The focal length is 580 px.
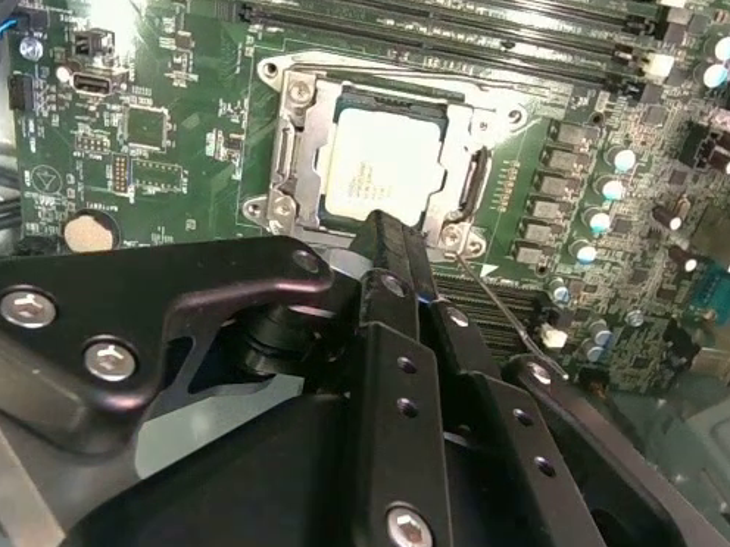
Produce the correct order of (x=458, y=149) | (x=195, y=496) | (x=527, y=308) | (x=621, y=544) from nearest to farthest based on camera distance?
(x=195, y=496) → (x=621, y=544) → (x=458, y=149) → (x=527, y=308)

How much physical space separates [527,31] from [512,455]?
176mm

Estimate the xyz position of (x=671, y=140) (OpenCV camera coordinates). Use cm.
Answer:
(12.2, -5.3, 23.4)

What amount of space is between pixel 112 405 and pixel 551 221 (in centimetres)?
21.4

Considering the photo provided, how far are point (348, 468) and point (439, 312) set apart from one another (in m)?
0.061

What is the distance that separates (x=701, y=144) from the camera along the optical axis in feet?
0.743

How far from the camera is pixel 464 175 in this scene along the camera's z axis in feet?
0.756

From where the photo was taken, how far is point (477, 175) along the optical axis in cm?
23.4

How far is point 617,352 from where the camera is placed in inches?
11.07

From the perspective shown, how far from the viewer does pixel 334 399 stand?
0.089m

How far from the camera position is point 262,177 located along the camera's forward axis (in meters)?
0.237

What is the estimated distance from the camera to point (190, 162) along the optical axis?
23.3 centimetres

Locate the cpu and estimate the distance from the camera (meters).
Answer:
(380, 162), 0.227 meters

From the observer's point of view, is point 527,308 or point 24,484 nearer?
point 24,484

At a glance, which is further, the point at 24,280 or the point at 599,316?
the point at 599,316

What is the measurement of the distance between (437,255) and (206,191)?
0.331ft

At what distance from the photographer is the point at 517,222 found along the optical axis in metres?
0.249

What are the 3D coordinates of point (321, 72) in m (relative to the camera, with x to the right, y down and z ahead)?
(-0.016, -0.075, 0.217)
